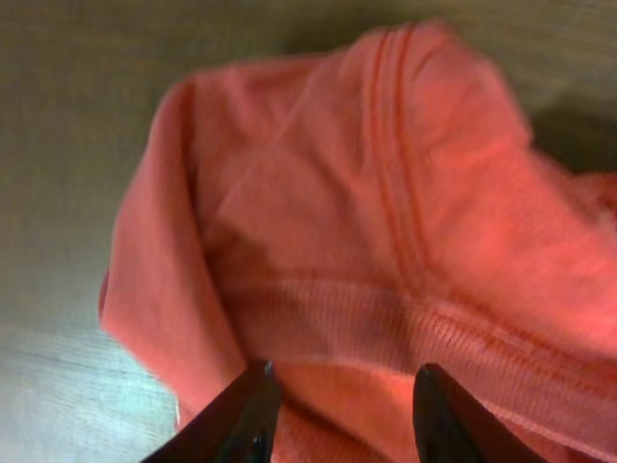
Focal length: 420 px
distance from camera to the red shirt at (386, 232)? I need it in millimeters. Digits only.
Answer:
108
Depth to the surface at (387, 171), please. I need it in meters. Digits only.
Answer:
0.106
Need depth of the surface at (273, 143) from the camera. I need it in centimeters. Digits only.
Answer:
12.3
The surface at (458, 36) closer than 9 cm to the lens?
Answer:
no
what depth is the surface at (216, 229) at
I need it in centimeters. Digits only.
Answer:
12.8
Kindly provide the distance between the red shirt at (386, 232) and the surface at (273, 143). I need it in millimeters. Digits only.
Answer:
43
